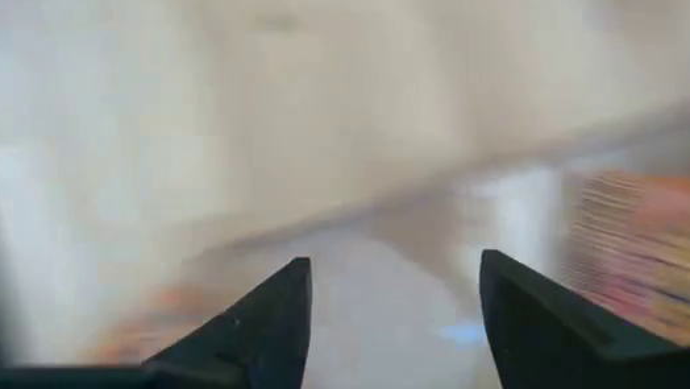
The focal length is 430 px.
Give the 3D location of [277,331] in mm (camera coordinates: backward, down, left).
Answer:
(-68, 22, 11)

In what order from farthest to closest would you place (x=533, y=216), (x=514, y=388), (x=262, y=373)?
(x=533, y=216) → (x=514, y=388) → (x=262, y=373)

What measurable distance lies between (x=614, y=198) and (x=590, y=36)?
90mm

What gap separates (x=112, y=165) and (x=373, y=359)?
199 millimetres

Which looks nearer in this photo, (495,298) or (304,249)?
(495,298)

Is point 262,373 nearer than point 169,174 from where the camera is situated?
Yes

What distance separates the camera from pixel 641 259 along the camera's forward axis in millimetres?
235

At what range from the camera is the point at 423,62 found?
24.2 centimetres

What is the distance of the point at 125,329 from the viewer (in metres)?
0.269

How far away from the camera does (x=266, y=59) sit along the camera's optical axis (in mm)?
251

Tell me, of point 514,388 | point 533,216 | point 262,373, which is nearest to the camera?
point 262,373

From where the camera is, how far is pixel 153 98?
25.9 cm

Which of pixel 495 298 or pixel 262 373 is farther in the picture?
pixel 495 298

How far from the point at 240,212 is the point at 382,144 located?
94 mm

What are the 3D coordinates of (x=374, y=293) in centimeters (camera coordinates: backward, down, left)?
(-25.1, 5.9, -1.8)

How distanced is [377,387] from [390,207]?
0.359ft

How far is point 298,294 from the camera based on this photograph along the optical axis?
0.272ft

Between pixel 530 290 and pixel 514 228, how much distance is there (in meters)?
0.172

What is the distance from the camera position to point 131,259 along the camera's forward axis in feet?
0.873

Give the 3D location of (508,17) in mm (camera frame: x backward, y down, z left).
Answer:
(-236, -98, -91)

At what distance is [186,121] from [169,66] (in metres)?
0.034

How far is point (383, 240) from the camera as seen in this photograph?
248 millimetres

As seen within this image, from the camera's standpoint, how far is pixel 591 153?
0.769ft
